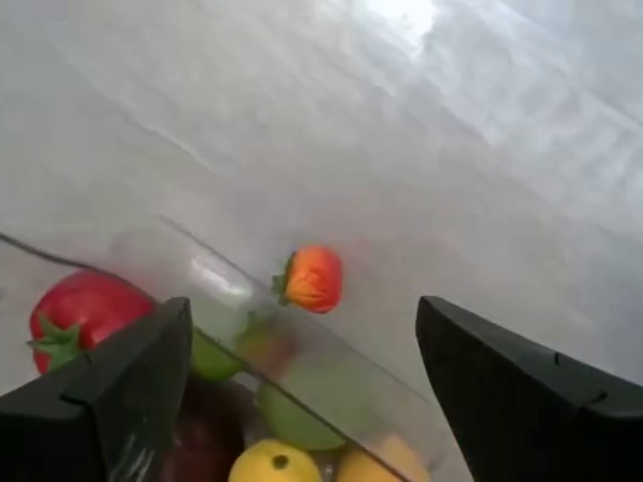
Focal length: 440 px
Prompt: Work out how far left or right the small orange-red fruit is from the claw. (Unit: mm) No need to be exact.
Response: right 10mm

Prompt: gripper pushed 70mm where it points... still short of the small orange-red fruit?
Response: yes

